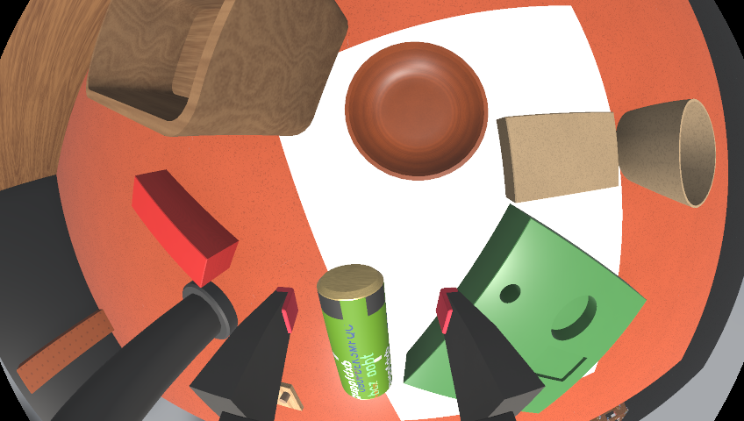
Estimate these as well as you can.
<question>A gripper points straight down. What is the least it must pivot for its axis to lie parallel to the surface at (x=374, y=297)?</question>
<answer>Around 34°</answer>
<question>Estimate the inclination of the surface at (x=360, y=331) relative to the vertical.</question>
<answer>Around 67°</answer>
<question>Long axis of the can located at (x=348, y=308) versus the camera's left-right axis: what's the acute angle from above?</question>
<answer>Around 84°</answer>
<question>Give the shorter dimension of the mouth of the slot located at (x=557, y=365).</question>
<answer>Around 3.8 centimeters</answer>
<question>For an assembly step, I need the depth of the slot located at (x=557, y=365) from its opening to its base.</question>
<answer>Around 0.5 centimeters</answer>
